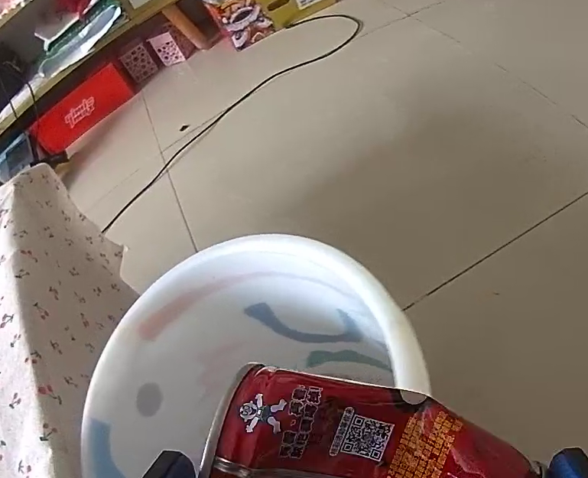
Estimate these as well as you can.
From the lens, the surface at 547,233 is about 21in away.
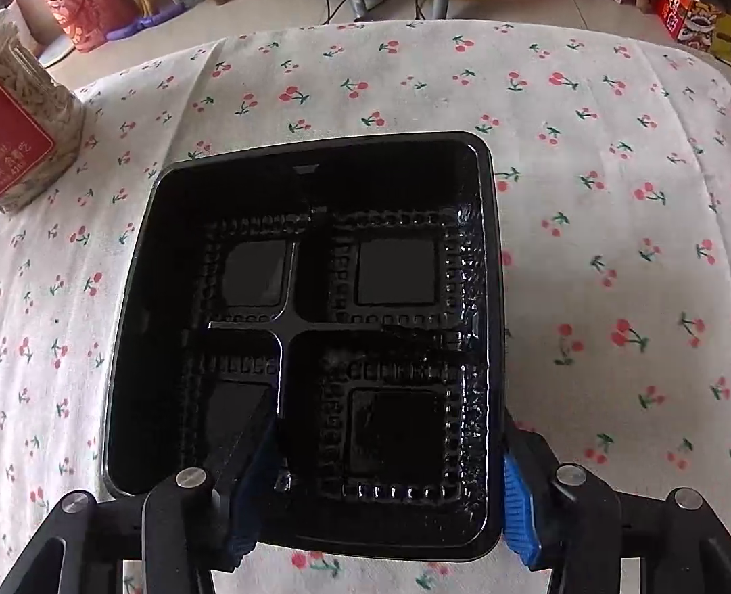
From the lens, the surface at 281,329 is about 4in away.
